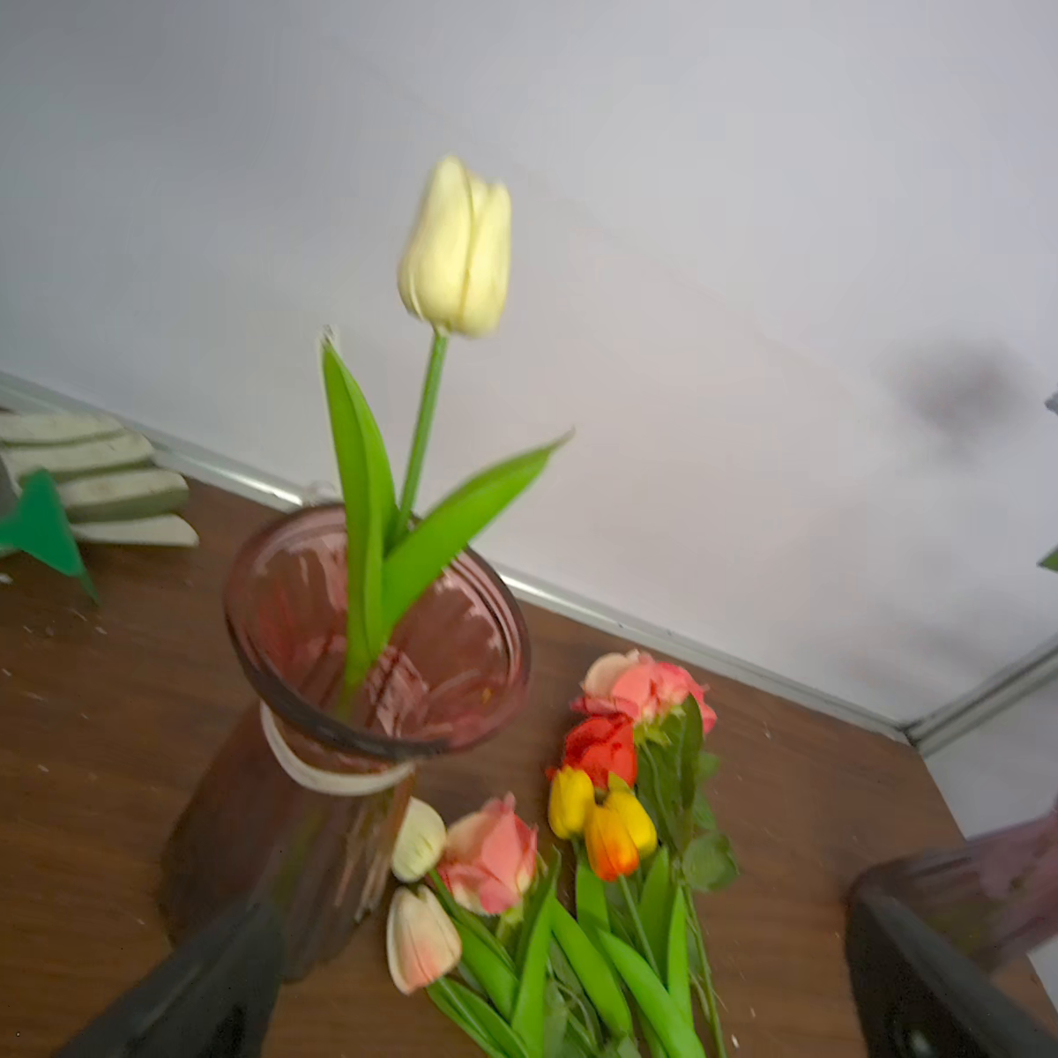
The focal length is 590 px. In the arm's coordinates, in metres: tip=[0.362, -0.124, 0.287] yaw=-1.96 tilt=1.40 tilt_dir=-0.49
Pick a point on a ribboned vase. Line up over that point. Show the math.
Ribboned vase: pixel (301, 830)
Where the gripper would land: below the picture
Error right in the picture ~ -0.028 m
Error up in the picture ~ 0.077 m
Picture right, in the arm's axes = (cos(yaw), sin(yaw)) = (cos(-1.96), sin(-1.96)) = (-0.379, -0.925)
Picture up, in the arm's axes = (-sin(yaw), cos(yaw)) = (0.925, -0.379)
Move = error right * picture right + error up * picture up = -0.028 * (-0.379, -0.925) + 0.077 * (0.925, -0.379) = (0.082, -0.003) m
Goal = tip + move = (0.362, -0.124) + (0.082, -0.003) = (0.444, -0.127) m
Distance to move = sqrt(0.082**2 + (-0.003)**2) = 0.082 m
Lined up to begin with (within 0.02 m)? 0.082 >= 0.02, so no
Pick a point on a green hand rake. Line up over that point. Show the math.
Green hand rake: pixel (29, 535)
Where the gripper would land: below the picture
Error right in the picture ~ -0.214 m
Error up in the picture ~ 0.237 m
Picture right, in the arm's axes = (cos(yaw), sin(yaw)) = (cos(-1.96), sin(-1.96)) = (-0.379, -0.925)
Picture up, in the arm's axes = (-sin(yaw), cos(yaw)) = (0.925, -0.379)
Move = error right * picture right + error up * picture up = -0.214 * (-0.379, -0.925) + 0.237 * (0.925, -0.379) = (0.300, 0.108) m
Goal = tip + move = (0.362, -0.124) + (0.300, 0.108) = (0.662, -0.016) m
Distance to move = sqrt(0.300**2 + 0.108**2) = 0.319 m
Lined up to begin with (within 0.02 m)? 0.319 >= 0.02, so no
